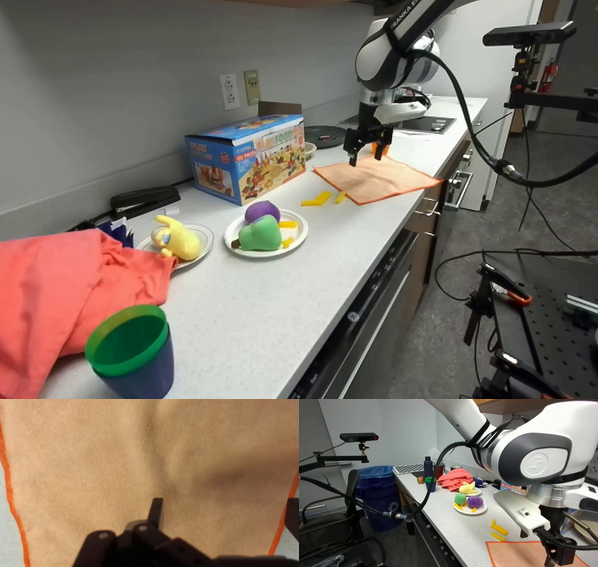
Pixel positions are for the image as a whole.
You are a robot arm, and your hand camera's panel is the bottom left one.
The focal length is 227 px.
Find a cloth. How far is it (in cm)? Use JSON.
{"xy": [82, 458], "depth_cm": 20.3}
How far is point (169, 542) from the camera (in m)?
0.098
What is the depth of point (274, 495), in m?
0.226
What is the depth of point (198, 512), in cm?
23.2
